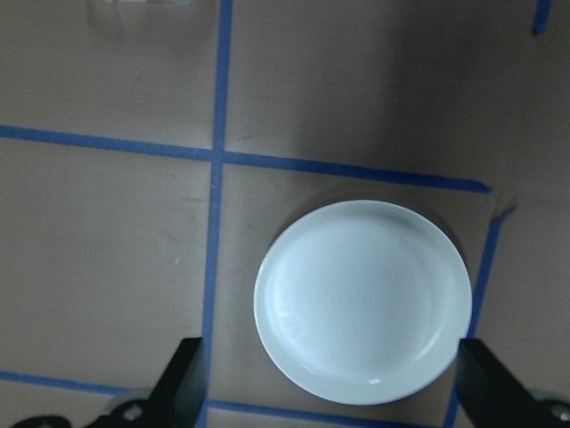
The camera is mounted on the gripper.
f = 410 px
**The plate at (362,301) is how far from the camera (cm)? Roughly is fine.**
36cm.

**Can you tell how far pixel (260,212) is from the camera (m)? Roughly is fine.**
0.35m.

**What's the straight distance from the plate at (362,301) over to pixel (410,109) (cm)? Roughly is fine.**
17cm.

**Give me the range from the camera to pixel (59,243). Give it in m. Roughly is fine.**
0.37m.

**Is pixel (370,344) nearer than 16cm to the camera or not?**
No.

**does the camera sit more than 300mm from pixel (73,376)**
Yes.

